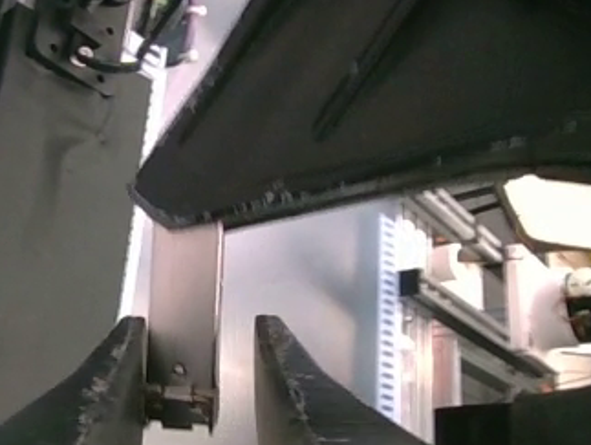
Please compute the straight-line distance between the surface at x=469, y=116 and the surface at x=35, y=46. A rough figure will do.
about 385 mm
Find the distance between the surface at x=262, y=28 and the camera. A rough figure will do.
about 119 mm
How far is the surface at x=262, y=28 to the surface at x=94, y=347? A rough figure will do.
about 361 mm
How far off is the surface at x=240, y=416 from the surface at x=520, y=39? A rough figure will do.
about 468 mm
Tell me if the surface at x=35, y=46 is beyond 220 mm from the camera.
yes
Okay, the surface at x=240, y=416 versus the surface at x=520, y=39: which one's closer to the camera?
the surface at x=520, y=39
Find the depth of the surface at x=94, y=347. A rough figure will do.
about 439 mm
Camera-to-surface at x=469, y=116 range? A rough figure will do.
about 119 mm
